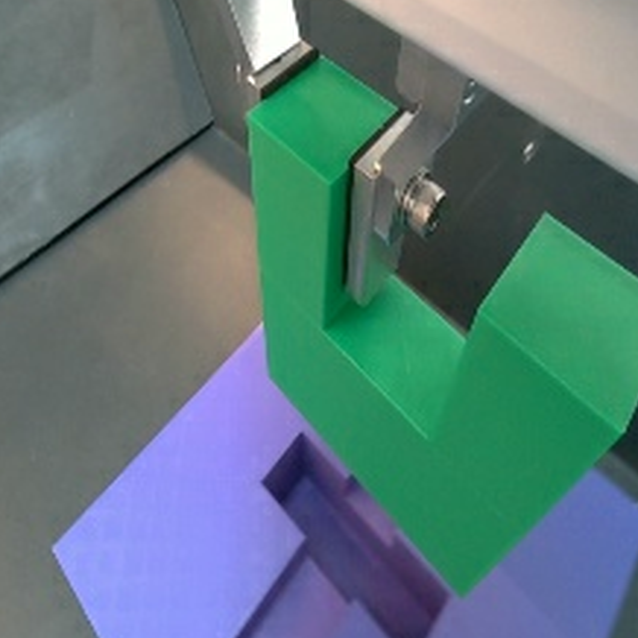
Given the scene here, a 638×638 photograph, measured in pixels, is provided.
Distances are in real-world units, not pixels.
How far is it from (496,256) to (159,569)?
285 mm

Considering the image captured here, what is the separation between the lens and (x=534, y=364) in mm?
94

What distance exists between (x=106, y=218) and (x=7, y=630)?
11.04 inches

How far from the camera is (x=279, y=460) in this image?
0.872ft

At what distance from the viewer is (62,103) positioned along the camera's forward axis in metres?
0.434

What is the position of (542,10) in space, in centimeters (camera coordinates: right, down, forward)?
(3.0, -3.1, 6.2)

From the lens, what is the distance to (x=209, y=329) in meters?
0.378

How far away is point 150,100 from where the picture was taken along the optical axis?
1.568 feet

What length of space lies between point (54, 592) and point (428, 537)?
0.806 feet

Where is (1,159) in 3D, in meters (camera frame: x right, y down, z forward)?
(-0.291, -0.110, 0.406)

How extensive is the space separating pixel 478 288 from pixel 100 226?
352 millimetres

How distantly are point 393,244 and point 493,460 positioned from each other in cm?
5.2

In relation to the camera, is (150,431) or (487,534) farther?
(150,431)

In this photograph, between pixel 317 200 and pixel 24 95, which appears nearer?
pixel 317 200

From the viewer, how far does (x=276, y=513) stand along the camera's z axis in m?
0.249

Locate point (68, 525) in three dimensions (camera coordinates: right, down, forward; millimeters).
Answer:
(-169, 105, 299)

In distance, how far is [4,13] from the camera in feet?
1.360

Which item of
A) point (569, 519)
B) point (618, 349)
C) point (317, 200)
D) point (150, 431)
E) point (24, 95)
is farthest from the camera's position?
point (24, 95)

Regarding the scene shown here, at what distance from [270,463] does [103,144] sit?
1.083 ft

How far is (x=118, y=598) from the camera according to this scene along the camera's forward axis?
22.7 cm

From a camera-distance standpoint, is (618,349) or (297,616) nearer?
(618,349)

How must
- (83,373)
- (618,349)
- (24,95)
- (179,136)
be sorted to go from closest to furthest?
(618,349) < (83,373) < (24,95) < (179,136)

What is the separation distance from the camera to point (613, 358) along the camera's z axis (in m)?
0.092
